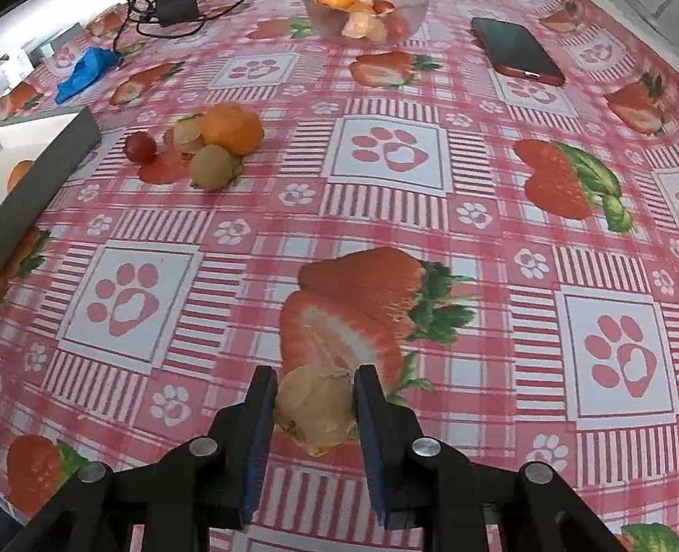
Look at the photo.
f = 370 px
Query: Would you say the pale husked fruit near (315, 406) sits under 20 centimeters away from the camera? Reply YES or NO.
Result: YES
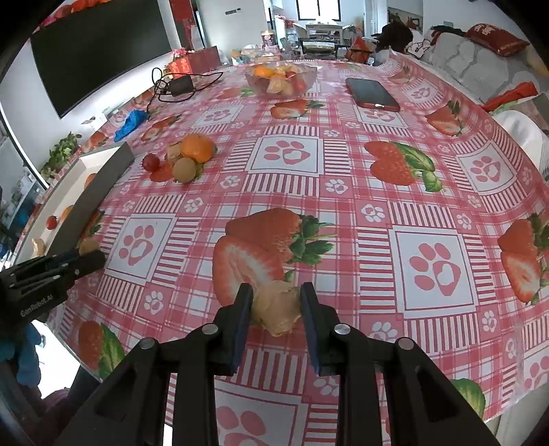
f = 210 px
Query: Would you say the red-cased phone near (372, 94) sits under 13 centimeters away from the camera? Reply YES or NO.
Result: NO
